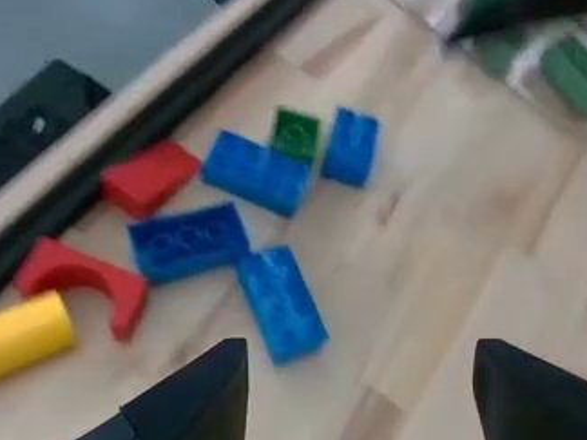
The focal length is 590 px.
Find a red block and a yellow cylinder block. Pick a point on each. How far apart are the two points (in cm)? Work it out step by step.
Red block: at (58, 268), depth ≈ 30.5 cm
Yellow cylinder block: at (2, 341), depth ≈ 28.4 cm
Gap in the image plane ≈ 4.0 cm
Depth gap = 30.5 − 28.4 = 2.1 cm
Total distance = √(gap in the image plane² + depth gap²) = √(4.0² + 2.1²) = 4.5 cm
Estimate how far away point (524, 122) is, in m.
0.47
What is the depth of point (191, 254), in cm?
33.7
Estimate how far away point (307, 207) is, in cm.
38.8
